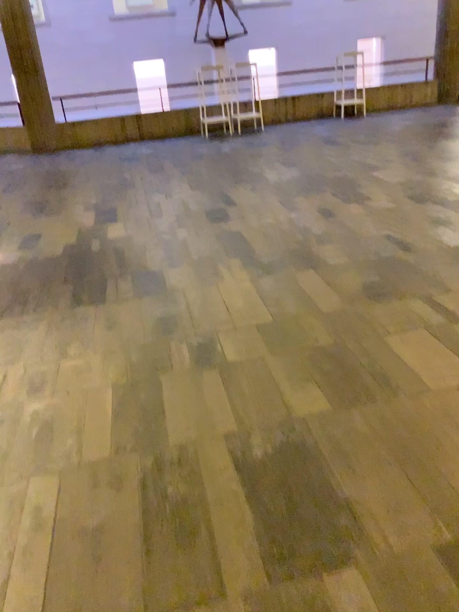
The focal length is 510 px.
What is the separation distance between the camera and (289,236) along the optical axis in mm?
3773

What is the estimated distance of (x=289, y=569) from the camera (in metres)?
1.32

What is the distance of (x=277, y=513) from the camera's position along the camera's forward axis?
1479 millimetres

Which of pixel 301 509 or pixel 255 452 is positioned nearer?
pixel 301 509

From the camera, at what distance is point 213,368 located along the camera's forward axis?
2.24m

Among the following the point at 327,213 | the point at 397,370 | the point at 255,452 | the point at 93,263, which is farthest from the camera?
the point at 327,213

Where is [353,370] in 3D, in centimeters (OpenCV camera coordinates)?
(52, 30, 211)

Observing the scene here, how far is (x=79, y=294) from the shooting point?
3076 mm

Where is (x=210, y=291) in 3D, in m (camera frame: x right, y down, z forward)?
(-0.11, -0.05, 2.99)

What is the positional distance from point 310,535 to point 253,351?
1.02 m

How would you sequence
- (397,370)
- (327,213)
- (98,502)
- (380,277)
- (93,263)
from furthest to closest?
(327,213) > (93,263) > (380,277) > (397,370) > (98,502)

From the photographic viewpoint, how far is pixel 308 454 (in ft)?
5.54

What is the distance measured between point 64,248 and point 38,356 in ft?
5.27

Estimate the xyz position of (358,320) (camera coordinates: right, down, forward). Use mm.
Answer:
(642, 104, 2506)

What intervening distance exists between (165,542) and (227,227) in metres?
2.98

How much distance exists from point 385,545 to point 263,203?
11.8 ft

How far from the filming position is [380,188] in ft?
15.1

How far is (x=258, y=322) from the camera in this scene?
2.58 meters

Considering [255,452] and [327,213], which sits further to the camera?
[327,213]

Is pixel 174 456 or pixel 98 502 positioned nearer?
pixel 98 502

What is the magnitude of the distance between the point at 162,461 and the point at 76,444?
0.34m

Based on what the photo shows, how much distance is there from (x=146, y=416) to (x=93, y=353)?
0.58 m

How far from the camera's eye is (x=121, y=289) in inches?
122
